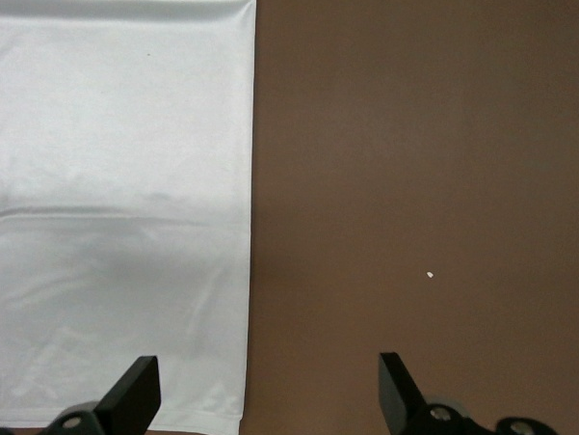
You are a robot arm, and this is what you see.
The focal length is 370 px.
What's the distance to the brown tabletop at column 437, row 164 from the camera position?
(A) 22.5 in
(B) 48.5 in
(A)

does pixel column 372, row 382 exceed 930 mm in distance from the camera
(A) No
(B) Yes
(A)

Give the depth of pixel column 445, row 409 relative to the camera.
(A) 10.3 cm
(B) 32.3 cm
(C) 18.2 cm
(A)

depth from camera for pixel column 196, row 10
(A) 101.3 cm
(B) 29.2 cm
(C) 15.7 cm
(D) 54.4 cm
(D)

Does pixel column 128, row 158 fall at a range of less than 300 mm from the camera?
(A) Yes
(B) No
(B)

